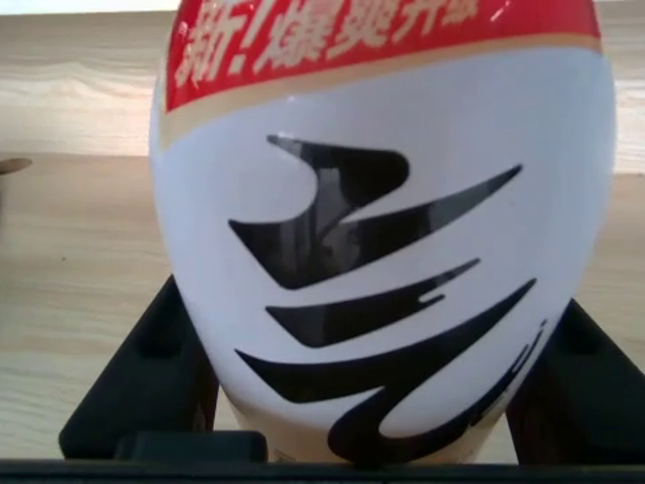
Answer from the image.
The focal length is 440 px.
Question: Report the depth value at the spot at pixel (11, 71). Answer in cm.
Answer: Around 47.3 cm

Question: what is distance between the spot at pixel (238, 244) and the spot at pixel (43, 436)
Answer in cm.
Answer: Around 21.9 cm

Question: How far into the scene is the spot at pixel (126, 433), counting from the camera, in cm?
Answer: Around 6.8 cm

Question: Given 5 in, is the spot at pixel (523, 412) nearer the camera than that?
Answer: Yes

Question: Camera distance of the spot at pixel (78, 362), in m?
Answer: Around 0.251 m

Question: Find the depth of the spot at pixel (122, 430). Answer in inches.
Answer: Around 2.7 in

